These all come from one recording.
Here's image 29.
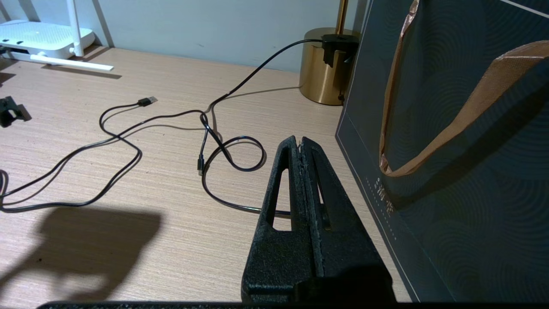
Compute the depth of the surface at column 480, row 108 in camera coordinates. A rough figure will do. Around 15 cm.
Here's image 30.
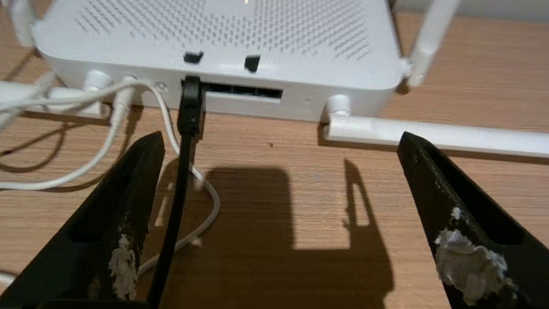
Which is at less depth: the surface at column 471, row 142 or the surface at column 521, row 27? The surface at column 471, row 142.
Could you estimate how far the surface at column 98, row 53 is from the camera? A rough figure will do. Around 17 cm.
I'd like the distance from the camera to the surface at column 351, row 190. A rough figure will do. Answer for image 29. Around 37 cm.
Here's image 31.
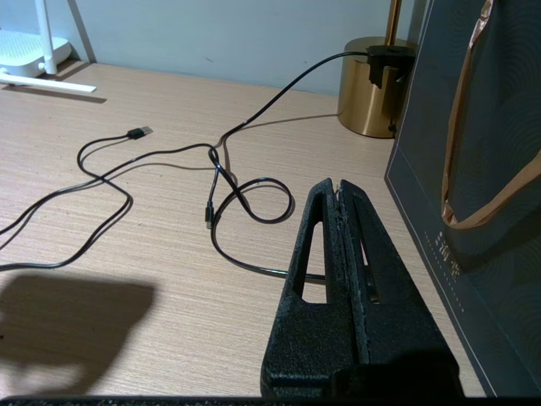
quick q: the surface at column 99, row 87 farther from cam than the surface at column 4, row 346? Yes.
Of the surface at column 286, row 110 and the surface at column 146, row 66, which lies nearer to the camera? The surface at column 286, row 110.
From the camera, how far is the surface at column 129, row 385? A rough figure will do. Around 27 cm.
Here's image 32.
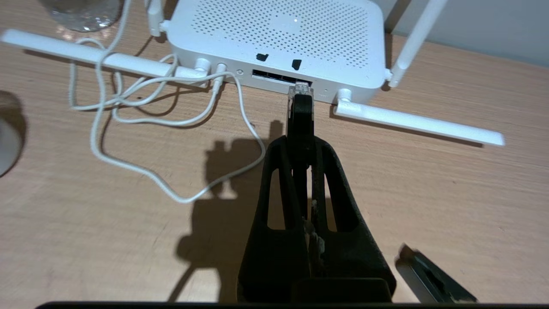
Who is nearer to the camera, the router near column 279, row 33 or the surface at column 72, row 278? The surface at column 72, row 278.
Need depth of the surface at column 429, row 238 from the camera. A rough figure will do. Around 25 cm.
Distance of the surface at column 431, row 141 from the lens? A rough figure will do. Around 28 cm.
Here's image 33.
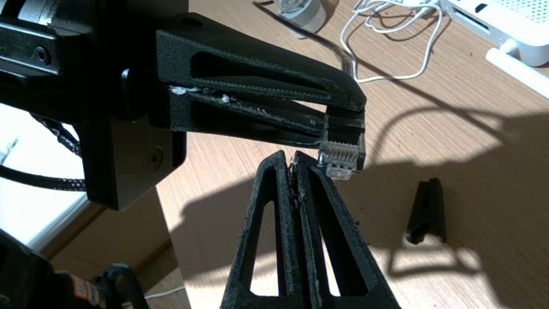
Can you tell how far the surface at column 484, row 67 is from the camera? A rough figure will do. Around 41 cm.
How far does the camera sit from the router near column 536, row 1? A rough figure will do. Around 37 cm.
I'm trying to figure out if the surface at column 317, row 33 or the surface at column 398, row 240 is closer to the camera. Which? The surface at column 398, row 240.
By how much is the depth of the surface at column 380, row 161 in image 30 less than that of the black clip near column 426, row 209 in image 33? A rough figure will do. 17 cm.
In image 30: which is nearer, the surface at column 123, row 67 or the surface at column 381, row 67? The surface at column 123, row 67.
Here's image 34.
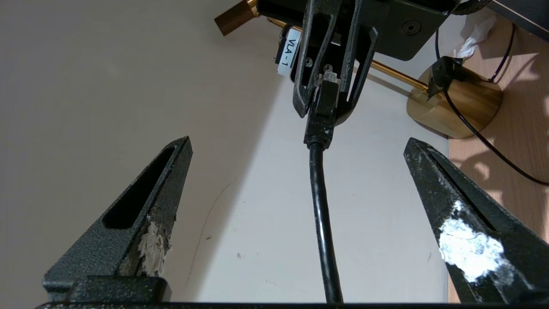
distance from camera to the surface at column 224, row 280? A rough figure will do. Around 35 cm.
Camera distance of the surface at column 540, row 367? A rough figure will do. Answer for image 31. Around 20 cm.
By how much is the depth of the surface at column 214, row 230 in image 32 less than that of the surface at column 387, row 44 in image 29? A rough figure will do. 7 cm.
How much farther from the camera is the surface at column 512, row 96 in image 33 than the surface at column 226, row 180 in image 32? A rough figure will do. 15 cm.
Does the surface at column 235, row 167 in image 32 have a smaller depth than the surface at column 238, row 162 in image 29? Yes.
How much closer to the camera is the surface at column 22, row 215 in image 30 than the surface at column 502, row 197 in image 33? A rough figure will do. 19 cm.
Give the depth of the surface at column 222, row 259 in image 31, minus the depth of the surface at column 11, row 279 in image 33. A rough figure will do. -13 cm.
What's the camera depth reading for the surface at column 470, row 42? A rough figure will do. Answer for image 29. Around 19 cm.
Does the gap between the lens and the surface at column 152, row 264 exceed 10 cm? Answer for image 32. Yes.
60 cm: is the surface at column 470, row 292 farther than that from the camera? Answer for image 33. No.
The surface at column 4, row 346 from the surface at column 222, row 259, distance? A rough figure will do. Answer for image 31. Around 18 cm.
